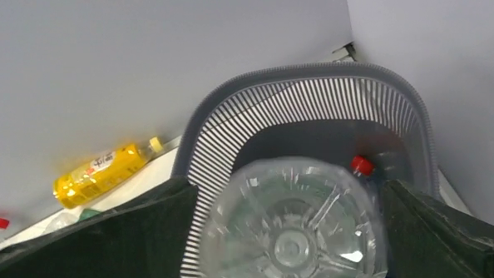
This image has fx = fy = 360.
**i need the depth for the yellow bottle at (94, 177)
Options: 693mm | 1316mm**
693mm

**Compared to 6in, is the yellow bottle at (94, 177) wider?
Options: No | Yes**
No

